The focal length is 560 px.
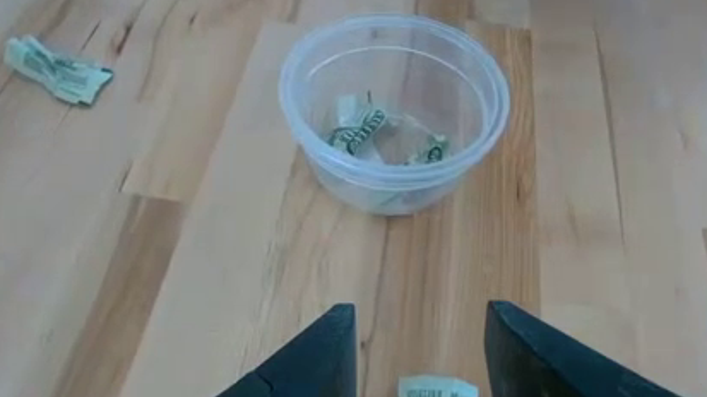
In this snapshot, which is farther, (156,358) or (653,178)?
(653,178)

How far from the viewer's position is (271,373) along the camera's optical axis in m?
0.074

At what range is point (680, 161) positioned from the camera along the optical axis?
30.9cm

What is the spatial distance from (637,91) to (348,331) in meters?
0.319

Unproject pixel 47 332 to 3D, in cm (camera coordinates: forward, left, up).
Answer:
(24.1, 13.2, -5.8)

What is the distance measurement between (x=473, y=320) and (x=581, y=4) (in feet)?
0.860

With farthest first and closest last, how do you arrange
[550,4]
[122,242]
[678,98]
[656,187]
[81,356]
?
[550,4] > [678,98] > [656,187] > [122,242] > [81,356]

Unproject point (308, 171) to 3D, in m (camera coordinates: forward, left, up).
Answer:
(0.297, 0.023, 0.014)

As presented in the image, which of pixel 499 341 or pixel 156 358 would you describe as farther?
pixel 156 358

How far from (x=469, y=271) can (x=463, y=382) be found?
0.182ft

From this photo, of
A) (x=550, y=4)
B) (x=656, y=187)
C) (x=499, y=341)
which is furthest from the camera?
(x=550, y=4)

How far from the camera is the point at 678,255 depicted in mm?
271

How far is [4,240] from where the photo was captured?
26.7 centimetres

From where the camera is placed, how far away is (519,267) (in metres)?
0.265

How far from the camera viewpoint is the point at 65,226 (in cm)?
27.3

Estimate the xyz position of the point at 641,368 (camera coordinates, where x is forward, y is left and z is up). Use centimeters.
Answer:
(23.6, -12.8, -7.6)

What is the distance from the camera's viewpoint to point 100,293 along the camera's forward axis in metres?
0.252

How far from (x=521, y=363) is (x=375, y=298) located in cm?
17.3

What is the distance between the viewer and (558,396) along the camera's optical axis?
0.071 meters

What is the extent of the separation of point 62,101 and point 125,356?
163 mm

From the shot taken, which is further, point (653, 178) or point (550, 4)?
point (550, 4)

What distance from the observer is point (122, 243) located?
10.54 inches

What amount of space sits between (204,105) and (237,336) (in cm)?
14.3
